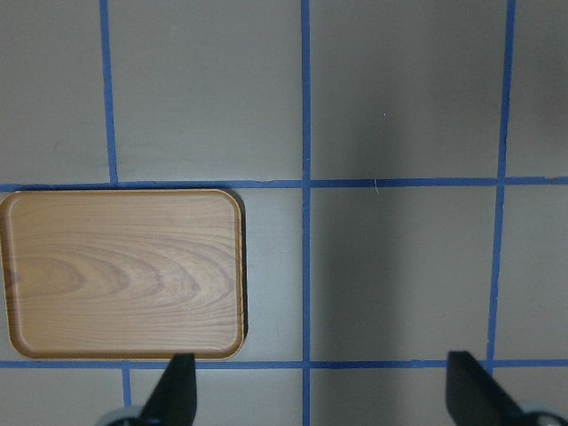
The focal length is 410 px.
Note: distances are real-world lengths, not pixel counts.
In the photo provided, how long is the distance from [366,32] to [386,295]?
330mm

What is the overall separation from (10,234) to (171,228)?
21.0 cm

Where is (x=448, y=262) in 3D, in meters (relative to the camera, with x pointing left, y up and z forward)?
(-0.207, -0.064, 0.528)

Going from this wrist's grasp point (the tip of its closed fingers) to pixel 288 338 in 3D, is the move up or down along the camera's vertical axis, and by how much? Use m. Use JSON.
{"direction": "down", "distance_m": 0.109}

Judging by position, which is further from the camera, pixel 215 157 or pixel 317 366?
pixel 317 366

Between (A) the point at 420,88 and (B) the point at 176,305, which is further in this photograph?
(B) the point at 176,305

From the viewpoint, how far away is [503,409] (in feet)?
0.37

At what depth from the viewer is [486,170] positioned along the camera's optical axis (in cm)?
51.2

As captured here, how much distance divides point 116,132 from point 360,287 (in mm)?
367

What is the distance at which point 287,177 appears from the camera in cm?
51.7

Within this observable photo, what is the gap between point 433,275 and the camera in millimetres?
530

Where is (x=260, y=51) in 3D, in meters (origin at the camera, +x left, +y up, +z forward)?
(0.033, 0.195, 0.498)

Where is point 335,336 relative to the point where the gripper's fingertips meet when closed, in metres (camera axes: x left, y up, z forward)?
(-0.050, -0.106, 0.382)

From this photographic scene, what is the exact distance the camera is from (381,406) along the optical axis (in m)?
0.55

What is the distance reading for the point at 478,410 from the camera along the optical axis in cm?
12.2

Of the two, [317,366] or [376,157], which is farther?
[317,366]

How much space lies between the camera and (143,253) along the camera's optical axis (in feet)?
1.74

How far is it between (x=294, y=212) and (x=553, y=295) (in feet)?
1.16

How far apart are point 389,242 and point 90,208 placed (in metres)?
0.38

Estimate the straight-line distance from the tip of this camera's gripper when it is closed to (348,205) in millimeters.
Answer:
372

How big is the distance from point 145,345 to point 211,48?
392 mm

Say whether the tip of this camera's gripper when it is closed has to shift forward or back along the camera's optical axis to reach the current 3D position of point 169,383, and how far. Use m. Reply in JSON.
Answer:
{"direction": "back", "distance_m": 0.036}

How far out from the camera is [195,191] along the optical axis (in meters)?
0.52

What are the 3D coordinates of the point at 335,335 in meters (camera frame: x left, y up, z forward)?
(-0.063, -0.162, 0.542)

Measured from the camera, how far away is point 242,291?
0.54 m
